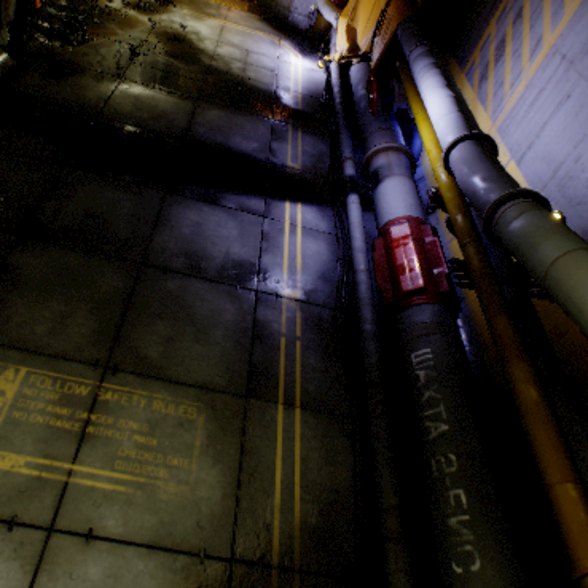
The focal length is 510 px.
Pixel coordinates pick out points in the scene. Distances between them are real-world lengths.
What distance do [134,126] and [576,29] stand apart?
6520mm

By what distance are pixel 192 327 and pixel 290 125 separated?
5.39 m

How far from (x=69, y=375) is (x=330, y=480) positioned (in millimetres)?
2781

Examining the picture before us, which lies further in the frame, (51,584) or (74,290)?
(74,290)

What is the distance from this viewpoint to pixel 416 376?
586 centimetres

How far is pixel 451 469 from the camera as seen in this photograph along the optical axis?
5.12 m

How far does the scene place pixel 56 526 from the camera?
4360 millimetres

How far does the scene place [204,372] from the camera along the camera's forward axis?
568cm

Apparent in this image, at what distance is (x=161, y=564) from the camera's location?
4473 millimetres

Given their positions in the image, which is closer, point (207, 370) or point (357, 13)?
point (207, 370)

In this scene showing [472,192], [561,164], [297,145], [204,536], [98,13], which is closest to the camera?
[204,536]

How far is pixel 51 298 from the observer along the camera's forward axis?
18.4 feet

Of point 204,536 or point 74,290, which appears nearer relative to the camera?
point 204,536

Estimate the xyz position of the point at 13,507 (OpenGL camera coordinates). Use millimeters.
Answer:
(-2295, -1696, -4328)

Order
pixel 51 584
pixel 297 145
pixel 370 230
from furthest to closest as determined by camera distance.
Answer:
pixel 297 145, pixel 370 230, pixel 51 584

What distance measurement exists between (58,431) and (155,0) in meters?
11.2

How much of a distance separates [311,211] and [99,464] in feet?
15.9

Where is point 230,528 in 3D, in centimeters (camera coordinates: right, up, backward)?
(-58, -199, -482)

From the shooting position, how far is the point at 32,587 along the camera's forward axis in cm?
409

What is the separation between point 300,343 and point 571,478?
3.07 metres

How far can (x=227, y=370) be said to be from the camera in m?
5.78

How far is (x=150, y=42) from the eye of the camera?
10.2m

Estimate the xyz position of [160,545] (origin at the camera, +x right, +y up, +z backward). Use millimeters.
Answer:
(-1130, -2028, -4547)
